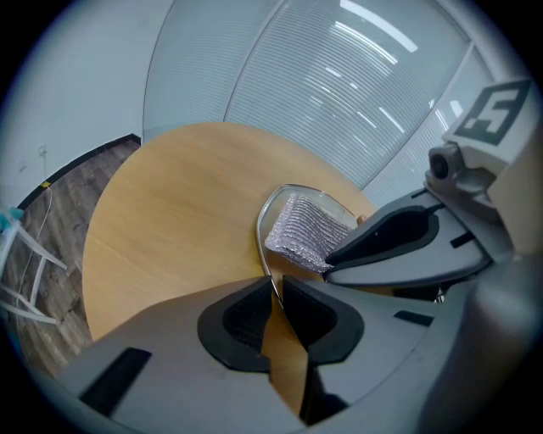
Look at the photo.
- Check if the surface at column 183, row 208 is closer to camera than the surface at column 200, row 111. Yes or no?
- Yes.
- What's the range from the camera to the surface at column 216, row 193? Tell me briefly.
- About 15.5 cm from the camera.
- Need the farther of the surface at column 313, row 224 and the surface at column 240, row 103 from the camera. Tell me briefly.
- The surface at column 240, row 103 is farther.
- Next, the distance between the surface at column 200, row 111 and the surface at column 330, row 201. Tell me briefly.
- The distance is about 107.8 cm.
- For my depth test, please say which of the surface at column 327, row 184 and the surface at column 330, row 201 is the farther object. Tell me briefly.
- The surface at column 327, row 184, it's more distant.
- how far is the surface at column 313, row 224 from the surface at column 327, row 184 in real life
Tell me briefly.
- Straight line: 31.0 cm.
